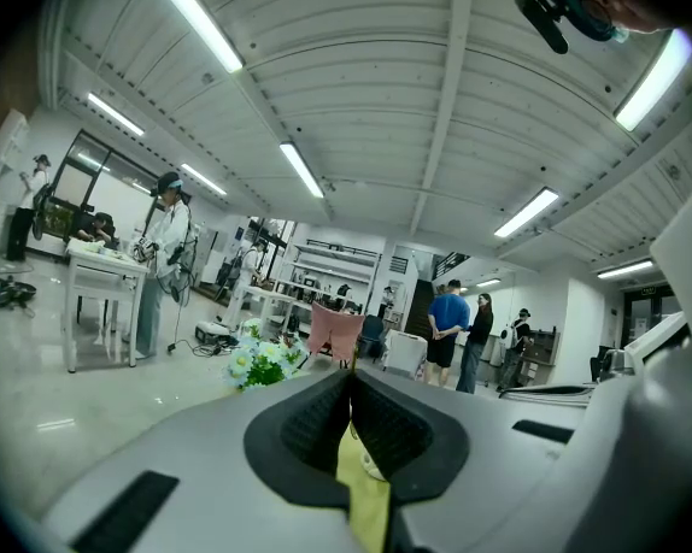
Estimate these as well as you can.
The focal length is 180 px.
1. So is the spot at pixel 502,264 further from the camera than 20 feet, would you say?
no
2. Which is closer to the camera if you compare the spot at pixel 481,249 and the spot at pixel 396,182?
The spot at pixel 396,182 is nearer the lens.
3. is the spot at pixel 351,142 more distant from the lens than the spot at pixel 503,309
no
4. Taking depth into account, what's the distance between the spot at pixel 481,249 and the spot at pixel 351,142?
11.9 feet or so.
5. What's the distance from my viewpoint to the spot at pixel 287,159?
I'd say 8.9 feet.
